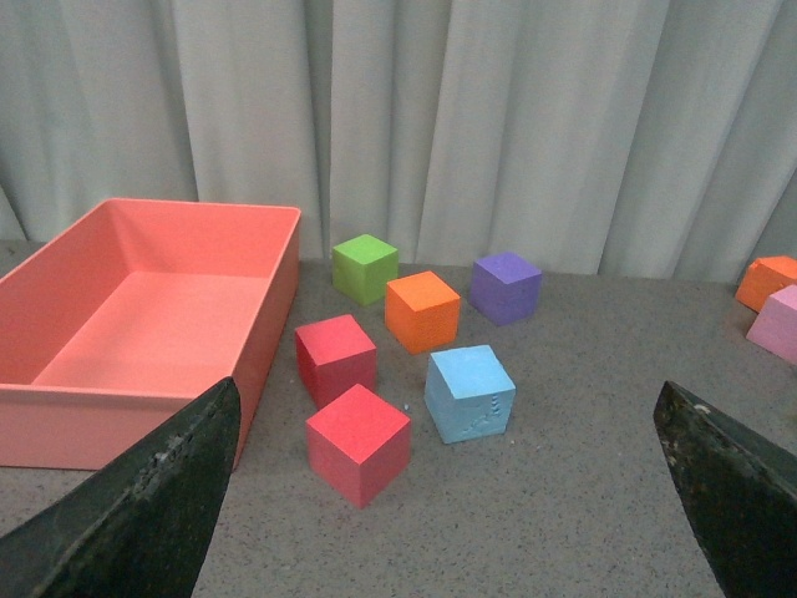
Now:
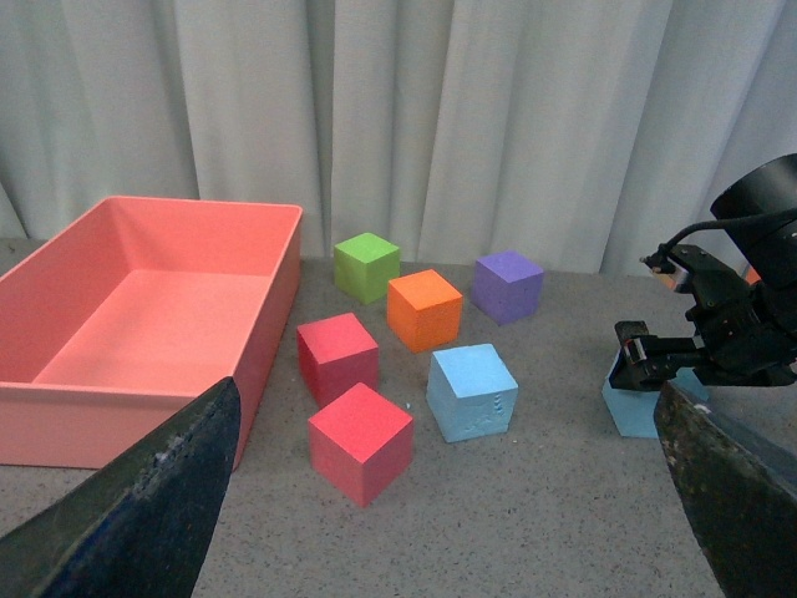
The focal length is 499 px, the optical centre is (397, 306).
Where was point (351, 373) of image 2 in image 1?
[349, 374]
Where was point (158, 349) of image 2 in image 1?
[157, 351]
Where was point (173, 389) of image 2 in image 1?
[172, 390]
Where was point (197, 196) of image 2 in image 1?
[196, 198]
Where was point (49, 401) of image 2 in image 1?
[47, 403]
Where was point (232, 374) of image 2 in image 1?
[231, 374]
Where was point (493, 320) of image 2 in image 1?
[491, 321]
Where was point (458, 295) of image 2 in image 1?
[456, 297]
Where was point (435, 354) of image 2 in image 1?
[433, 355]
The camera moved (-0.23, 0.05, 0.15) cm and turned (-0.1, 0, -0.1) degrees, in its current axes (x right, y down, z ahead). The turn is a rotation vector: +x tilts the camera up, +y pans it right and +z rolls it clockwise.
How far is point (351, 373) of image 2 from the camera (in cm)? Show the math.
In image 1: (349, 374)
Lens distortion: small
Without the rotation = (349, 374) rotated by (0.1, 0, 0.1) degrees = (349, 373)
Parallax in x = 349 - 351 = -2 px, too small to triangulate
Depth by eye ≈ 46.3 cm
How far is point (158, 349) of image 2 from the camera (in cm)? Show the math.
In image 1: (157, 351)
Lens distortion: small
Without the rotation = (157, 351) rotated by (0.1, 0, 0.1) degrees = (157, 350)
Parallax in x = 157 - 158 = -1 px, too small to triangulate
Depth by eye ≈ 53.0 cm
